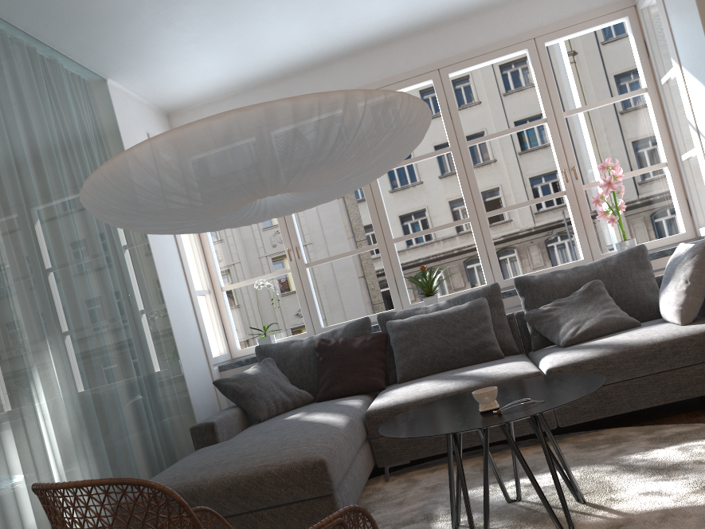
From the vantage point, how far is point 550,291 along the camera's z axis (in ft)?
14.4

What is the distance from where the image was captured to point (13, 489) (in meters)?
2.62

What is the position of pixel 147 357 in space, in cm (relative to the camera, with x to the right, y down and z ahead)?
(-119, 54, 403)

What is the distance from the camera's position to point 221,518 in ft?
7.41

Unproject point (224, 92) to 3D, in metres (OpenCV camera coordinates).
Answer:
(-0.97, -1.29, 5.39)

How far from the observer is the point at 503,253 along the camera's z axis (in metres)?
58.1

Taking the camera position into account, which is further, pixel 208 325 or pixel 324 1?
pixel 208 325

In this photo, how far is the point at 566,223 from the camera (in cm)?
5591

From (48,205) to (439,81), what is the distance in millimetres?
2937

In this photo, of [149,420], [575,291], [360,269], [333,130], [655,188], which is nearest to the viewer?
[333,130]

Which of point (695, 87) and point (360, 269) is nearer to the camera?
point (695, 87)

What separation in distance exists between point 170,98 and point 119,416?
2606mm

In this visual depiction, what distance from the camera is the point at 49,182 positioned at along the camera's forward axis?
11.6ft

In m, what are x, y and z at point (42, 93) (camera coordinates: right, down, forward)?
(-1.63, -0.89, 3.73)

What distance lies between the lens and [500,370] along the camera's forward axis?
375 centimetres

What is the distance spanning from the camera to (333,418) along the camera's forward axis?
11.6ft

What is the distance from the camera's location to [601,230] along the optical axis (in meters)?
54.7

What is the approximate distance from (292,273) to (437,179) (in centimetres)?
5578

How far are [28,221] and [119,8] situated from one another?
1.29m

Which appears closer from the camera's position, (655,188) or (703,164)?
(703,164)

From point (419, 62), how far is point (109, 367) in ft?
10.3

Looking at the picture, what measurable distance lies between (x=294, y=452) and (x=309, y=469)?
184 millimetres

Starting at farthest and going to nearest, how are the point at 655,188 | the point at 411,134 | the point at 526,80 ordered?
the point at 526,80
the point at 655,188
the point at 411,134
